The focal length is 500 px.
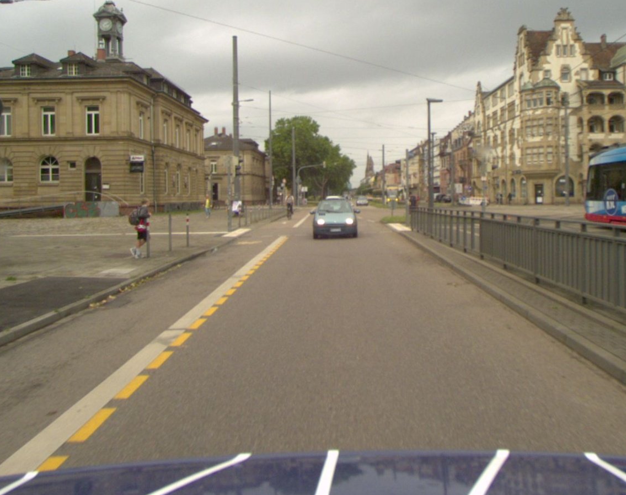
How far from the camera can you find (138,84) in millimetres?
37706

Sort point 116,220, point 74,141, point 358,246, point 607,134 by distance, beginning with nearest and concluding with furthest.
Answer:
point 358,246 → point 116,220 → point 74,141 → point 607,134

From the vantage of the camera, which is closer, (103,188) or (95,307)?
(95,307)

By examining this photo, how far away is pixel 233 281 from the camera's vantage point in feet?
34.2

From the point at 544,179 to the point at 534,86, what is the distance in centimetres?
1218

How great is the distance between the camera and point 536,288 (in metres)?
7.04

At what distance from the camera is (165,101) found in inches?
1686

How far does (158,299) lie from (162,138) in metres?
36.4

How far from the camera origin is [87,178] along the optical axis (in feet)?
124

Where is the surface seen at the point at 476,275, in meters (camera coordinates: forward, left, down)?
(9.51, -3.12, 0.50)

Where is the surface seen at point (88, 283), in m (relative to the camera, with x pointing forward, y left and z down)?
(10.20, 4.40, 0.66)

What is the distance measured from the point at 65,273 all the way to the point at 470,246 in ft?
28.7

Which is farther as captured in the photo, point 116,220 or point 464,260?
point 116,220

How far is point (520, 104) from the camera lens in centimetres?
6810

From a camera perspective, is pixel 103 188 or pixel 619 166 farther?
pixel 103 188

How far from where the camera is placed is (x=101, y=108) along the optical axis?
37074 millimetres

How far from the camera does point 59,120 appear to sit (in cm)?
3737

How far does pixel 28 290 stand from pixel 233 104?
98.4 feet

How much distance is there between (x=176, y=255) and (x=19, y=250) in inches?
233

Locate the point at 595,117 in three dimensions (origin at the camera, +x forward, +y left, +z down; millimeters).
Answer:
(60418, -35594, -16358)

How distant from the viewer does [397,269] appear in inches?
446

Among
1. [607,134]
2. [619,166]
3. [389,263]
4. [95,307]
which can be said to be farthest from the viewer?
[607,134]

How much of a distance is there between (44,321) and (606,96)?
229ft
